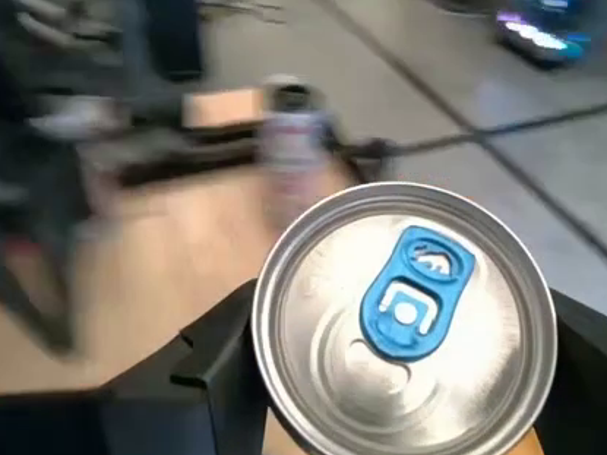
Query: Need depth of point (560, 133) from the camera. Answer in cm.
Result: 229.7 centimetres
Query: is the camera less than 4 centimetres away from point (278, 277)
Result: no
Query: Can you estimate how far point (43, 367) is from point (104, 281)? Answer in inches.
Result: 3.9 inches
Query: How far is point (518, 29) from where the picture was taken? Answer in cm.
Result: 285.5 centimetres
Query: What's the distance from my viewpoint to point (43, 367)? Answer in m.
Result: 0.435 metres
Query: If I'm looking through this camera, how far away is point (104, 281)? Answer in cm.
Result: 50.4 centimetres
